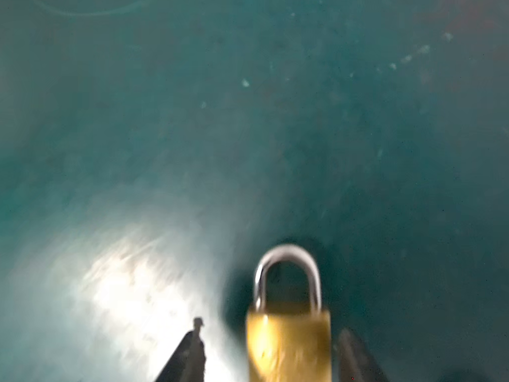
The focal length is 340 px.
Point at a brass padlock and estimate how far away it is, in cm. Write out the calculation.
Position in the image: (288, 334)
Opposite edges: (246, 327), (330, 326)
Size in the image = sqrt((330 - 246)^2 + (327 - 326)^2) = 84 px
Actual size: about 2.5 cm
Distance from the camera = focal length * actual size / size in the image = 340 * 2.5 / 84 = 10.1 cm
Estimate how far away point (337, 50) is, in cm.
10.5
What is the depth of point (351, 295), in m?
0.11
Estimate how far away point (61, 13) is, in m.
0.11
